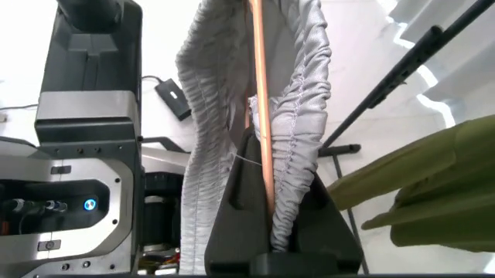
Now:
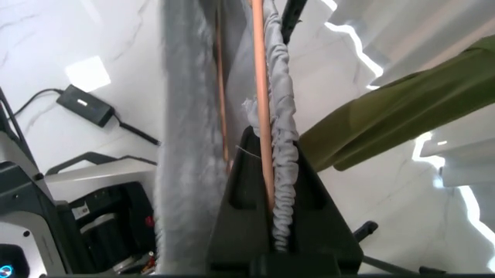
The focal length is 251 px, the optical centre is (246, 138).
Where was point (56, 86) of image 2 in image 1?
[158, 76]
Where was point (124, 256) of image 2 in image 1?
[157, 241]
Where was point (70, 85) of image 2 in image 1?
[170, 78]
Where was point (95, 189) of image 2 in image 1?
[158, 170]
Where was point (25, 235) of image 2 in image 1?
[116, 181]
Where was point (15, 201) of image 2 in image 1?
[118, 151]
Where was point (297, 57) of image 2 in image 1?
[379, 119]
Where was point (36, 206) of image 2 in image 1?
[131, 162]
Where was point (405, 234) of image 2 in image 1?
out of view
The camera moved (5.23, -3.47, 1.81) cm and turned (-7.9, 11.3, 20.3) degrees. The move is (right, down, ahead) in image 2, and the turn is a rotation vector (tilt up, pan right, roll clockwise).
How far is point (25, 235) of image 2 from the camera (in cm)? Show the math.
Match in image 1: (116, 181)
Lens distortion: too large to triangulate
Estimated depth ≈ 32.5 cm
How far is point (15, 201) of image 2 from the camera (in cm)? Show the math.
Match in image 1: (118, 151)
Lens distortion: too large to triangulate
Estimated depth ≈ 34.4 cm
